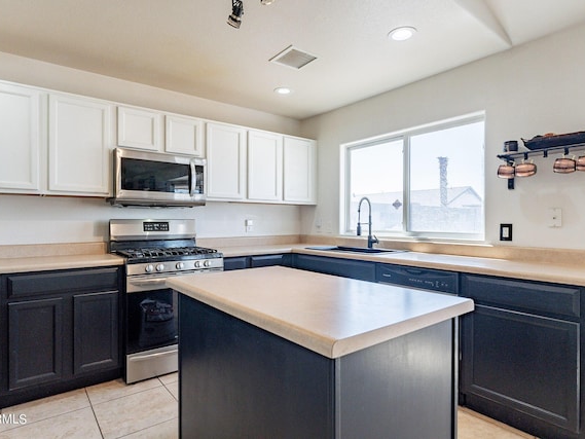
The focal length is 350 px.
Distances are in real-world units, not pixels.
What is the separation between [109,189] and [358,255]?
211 cm

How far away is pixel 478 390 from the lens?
85.9 inches

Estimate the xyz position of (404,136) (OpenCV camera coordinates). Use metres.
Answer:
(1.08, -0.81, 3.43)

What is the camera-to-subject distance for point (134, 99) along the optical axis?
3.20m

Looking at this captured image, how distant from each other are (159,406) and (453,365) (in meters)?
1.85

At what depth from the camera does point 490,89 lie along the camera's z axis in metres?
2.72

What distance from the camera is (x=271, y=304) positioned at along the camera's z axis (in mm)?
1180

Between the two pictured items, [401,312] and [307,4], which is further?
[307,4]

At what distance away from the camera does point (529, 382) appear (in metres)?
1.97

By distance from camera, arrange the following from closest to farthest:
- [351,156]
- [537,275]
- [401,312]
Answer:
[401,312], [537,275], [351,156]

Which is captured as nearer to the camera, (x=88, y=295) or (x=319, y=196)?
(x=88, y=295)

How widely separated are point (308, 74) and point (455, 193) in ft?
5.32

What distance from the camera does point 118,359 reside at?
99.3 inches

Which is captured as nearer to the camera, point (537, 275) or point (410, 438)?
point (410, 438)

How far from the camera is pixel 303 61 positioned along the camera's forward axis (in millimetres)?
2770

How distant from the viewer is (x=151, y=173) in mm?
2900

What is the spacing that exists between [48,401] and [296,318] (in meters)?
2.23

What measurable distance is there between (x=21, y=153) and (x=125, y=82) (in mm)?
1148

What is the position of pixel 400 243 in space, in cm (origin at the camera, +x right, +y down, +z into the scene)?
(101, 22, 331)

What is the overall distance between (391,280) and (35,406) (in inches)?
101

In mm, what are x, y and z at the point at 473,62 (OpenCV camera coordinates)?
(1425, -1241, 2812)

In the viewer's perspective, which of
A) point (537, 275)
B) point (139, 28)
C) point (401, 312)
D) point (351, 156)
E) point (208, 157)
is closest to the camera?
point (401, 312)

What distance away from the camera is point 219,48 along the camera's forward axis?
2.55 meters
